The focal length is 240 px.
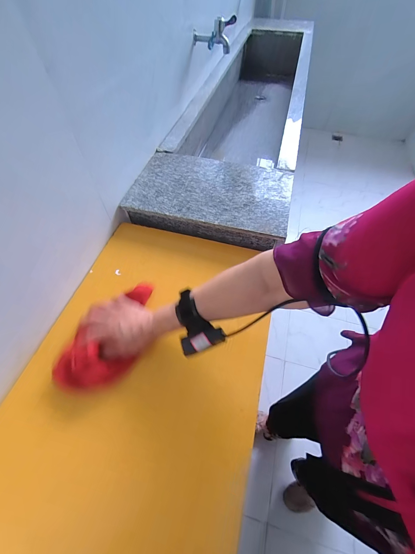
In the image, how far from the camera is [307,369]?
1179 mm

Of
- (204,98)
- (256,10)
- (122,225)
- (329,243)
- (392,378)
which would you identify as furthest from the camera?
(256,10)

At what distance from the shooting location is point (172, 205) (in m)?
0.586

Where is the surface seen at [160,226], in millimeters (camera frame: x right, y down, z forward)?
(-125, -134, 648)

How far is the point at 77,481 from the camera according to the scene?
36.2 cm

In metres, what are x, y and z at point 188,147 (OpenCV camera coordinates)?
(-0.073, -0.510, 0.956)

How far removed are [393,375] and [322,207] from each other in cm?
174.7

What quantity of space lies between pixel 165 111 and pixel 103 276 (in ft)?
1.967

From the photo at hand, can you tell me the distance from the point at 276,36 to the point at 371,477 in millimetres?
2114

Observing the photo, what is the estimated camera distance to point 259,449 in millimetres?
1006

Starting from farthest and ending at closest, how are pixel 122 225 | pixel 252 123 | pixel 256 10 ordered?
pixel 256 10 → pixel 252 123 → pixel 122 225

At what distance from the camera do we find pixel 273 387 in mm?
1182

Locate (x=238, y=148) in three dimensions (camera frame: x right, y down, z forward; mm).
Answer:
(153, -631, 1195)

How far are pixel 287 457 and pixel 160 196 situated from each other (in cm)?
109.4

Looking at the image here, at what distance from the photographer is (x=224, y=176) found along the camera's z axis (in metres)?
0.654

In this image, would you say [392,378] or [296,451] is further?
[296,451]

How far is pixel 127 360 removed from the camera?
404mm

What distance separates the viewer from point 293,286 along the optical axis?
0.296 m

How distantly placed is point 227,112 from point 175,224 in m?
0.993

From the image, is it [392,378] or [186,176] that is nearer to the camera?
[392,378]

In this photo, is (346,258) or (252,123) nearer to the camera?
(346,258)

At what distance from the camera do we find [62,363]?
1.296 feet

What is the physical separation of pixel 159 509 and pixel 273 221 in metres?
0.556
